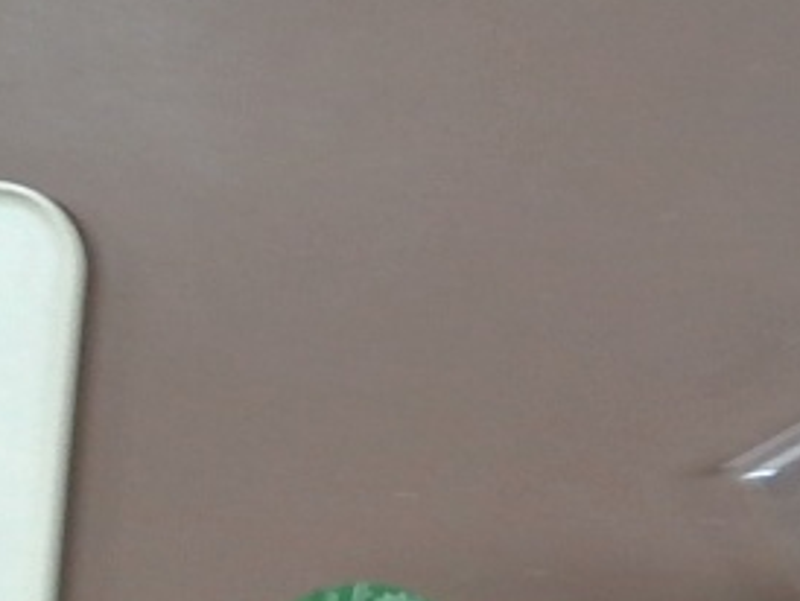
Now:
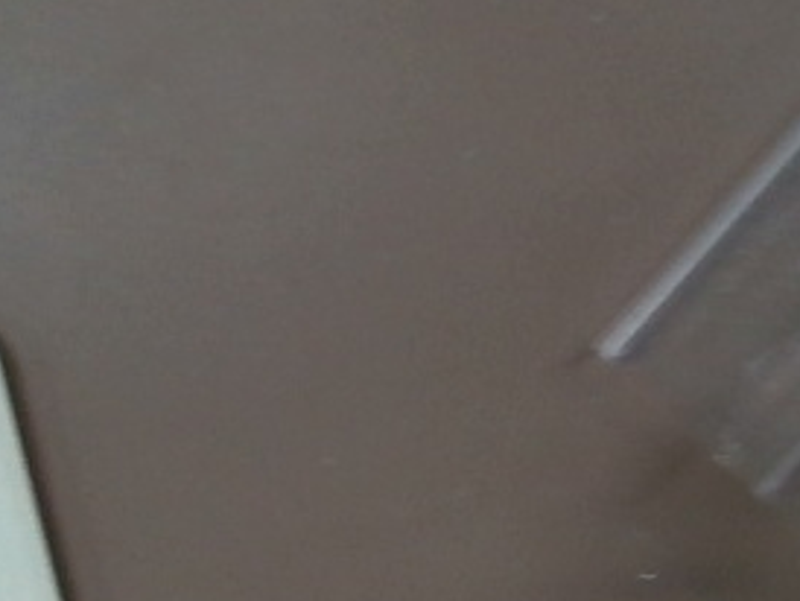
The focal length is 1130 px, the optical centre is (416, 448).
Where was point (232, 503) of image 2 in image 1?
[284, 506]
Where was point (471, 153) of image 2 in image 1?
[674, 216]
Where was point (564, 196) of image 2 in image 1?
[756, 296]
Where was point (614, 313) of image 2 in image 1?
[765, 436]
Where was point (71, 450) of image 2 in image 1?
[126, 391]
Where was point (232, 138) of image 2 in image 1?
[425, 113]
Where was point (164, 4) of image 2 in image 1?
out of view
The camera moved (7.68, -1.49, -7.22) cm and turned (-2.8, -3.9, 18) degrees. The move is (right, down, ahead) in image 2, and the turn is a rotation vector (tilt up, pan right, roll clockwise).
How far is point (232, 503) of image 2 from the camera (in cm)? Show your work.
Same point in image 1: (284, 506)
Lens distortion: small
With the camera's turn undone = (284, 506) rotated by (2.8, 3.9, -18) degrees = (376, 477)
Disparity in x = 376 - 232 = 144 px
Pixels from centre = 376 - 416 = -40 px
Depth = (focal length × move right - pixels from centre × move ahead) / disparity = (1130 × 7.68 - (-40) × (-7.22)) / 144 = (8678.4 - 288.8) / 144 = 8389.6 / 144 = 58.3 cm
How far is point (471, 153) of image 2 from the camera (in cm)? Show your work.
Same point in image 1: (674, 216)
Lens distortion: small
With the camera's turn undone = (674, 216) rotated by (2.8, 3.9, -18) degrees = (663, 72)
Disparity in x = 663 - 471 = 192 px
Pixels from centre = 663 - 416 = 247 px
Depth = (focal length × move right - pixels from centre × move ahead) / disparity = (1130 × 7.68 - 247 × (-7.22)) / 192 = (8678.4 - (-1783.34)) / 192 = 10461.74 / 192 = 54.5 cm
